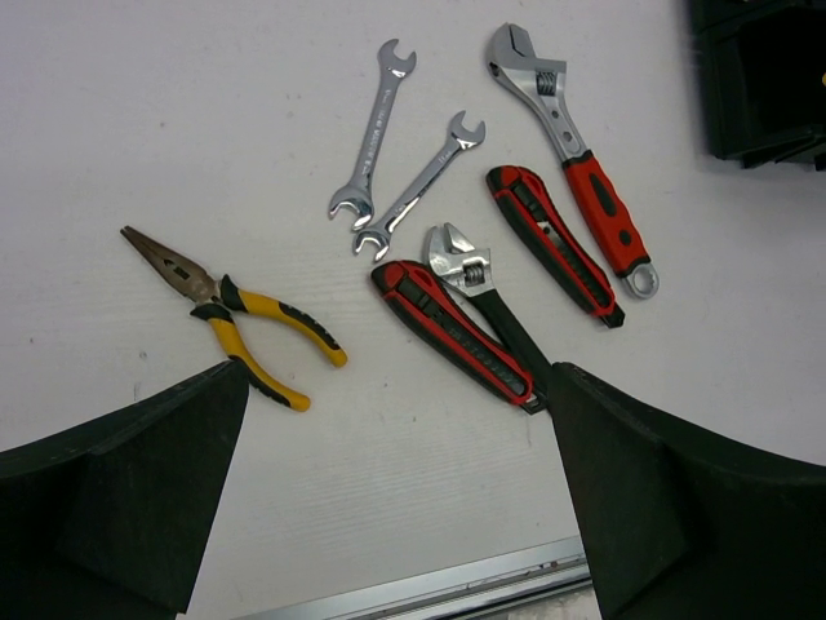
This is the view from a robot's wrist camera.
If the gripper swept sideways toward the red handle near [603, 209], which of its sides, right or left, would the gripper reach last, as seen from the camera?
Answer:
right
If this photo were placed immediately to the right of another photo, would the red handle be closer to the join than to this photo's outer edge?
Answer:
no
